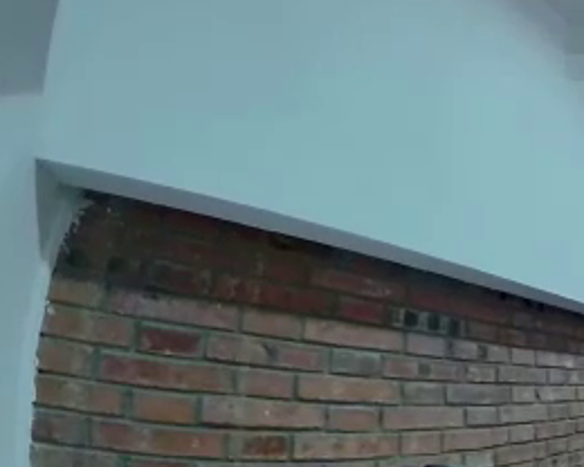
Between point column 192, row 97 and point column 463, row 174, the object deeper in the scene is point column 463, row 174.
Between point column 144, row 429 and point column 468, row 263, the object deeper in the scene is point column 468, row 263.
Along the camera's viewing axis, point column 560, row 290 is 0.72 meters out.
Point column 335, row 144 sits 0.66 meters from the camera.
The scene depth at point column 569, row 454 is 0.69 meters.
A string stretched from point column 560, row 290 to point column 569, row 454 would measure 0.60 meters.
The estimated distance from point column 192, row 97 to point column 463, row 174 is 0.59 meters.
